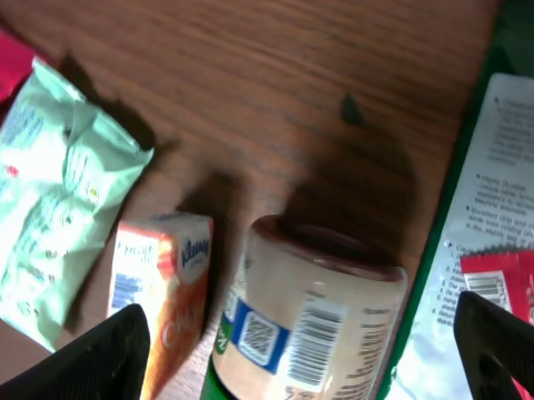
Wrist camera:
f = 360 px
Prompt: In the camera's view, which way, right or left, should the green package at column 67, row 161 be pushed to move it away from the gripper?
[A] right [B] left
Response: [B]

Prompt: Suppose you stand behind the camera facing the same way. Which shoulder, left or right, is the green package farther from?
[A] left [B] right
Response: [B]

